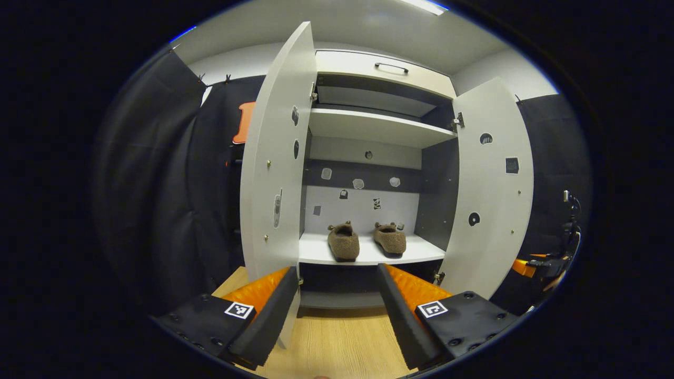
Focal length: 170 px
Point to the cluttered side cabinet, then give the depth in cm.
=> I can't spot any cluttered side cabinet.
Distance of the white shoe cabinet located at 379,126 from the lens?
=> 52.1 centimeters, roughly.
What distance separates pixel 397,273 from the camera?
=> It's 12.0 centimeters away.
